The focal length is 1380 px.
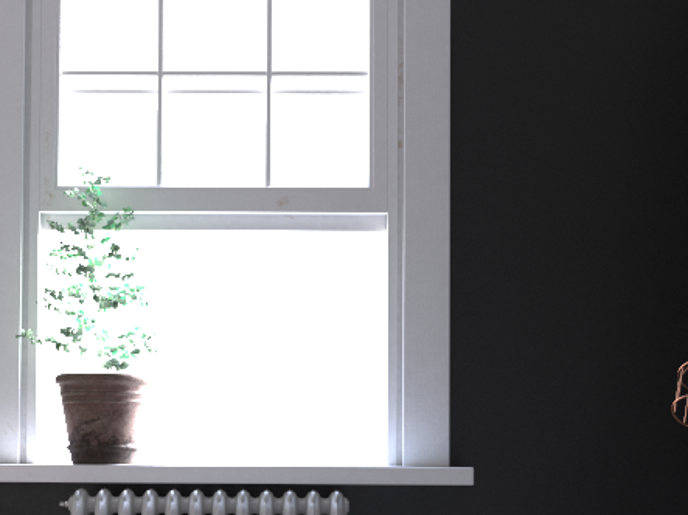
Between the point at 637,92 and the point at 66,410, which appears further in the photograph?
the point at 637,92

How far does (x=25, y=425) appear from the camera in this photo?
17.3 ft

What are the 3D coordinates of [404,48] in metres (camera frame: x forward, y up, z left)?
(5.50, 0.80, -0.23)

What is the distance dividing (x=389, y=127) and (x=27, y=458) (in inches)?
75.2

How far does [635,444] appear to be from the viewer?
17.8 ft

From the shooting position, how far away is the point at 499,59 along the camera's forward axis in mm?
5640

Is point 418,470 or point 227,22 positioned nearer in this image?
point 418,470

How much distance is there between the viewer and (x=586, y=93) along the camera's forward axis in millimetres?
5633

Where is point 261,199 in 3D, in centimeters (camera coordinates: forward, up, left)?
(542, 22, 32)

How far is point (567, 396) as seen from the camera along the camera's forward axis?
17.9 ft

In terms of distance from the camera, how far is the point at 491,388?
17.9 feet

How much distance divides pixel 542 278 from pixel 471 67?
0.89 m

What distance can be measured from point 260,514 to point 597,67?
7.34 ft

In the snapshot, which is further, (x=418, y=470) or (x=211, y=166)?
(x=211, y=166)

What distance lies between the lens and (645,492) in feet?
17.7

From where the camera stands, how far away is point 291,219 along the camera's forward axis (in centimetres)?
547

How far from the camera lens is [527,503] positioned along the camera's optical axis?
539 cm

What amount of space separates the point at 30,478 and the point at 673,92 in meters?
2.94

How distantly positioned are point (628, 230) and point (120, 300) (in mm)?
2027

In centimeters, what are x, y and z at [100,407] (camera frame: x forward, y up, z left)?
(508, -56, 91)

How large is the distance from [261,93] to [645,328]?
5.82 feet
